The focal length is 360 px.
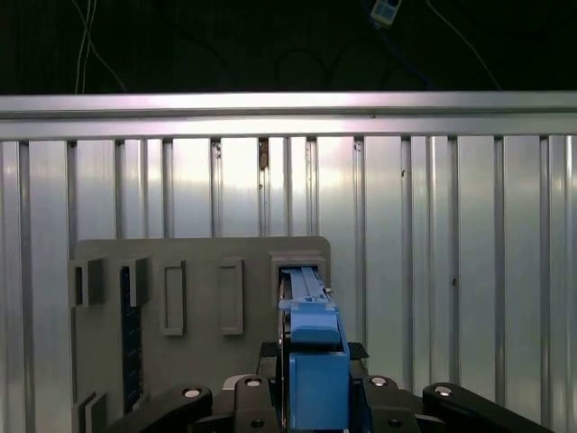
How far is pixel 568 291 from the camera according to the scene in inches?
12.03

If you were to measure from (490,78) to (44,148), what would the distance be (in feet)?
4.062

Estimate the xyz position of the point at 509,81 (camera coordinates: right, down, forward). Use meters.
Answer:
(0.703, -0.437, 1.113)

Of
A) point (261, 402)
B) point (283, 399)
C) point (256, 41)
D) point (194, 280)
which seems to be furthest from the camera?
point (256, 41)

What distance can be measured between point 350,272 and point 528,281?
0.155 metres

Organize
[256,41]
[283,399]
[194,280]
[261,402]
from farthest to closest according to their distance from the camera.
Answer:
1. [256,41]
2. [194,280]
3. [283,399]
4. [261,402]

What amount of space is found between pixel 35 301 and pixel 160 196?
138mm

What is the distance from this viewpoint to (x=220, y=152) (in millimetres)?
302

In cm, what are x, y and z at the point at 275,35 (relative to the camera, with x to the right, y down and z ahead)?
(-3.4, -57.2, 110.2)

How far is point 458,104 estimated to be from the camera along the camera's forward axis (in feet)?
0.983

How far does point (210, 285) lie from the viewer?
289 mm

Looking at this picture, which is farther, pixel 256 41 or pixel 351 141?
pixel 256 41

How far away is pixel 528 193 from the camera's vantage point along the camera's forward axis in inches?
11.98

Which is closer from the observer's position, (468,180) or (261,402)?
(261,402)

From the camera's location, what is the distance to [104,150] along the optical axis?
29.7 cm

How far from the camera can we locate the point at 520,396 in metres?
0.305

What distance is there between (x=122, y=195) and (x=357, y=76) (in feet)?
3.208

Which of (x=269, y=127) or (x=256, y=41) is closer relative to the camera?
(x=269, y=127)

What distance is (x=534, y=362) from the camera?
1.001ft

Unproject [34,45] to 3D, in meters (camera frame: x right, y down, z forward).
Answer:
(-0.786, -0.546, 1.105)

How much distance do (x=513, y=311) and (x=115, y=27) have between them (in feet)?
4.198

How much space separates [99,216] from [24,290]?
8.9 centimetres

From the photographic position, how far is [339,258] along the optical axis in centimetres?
30.1
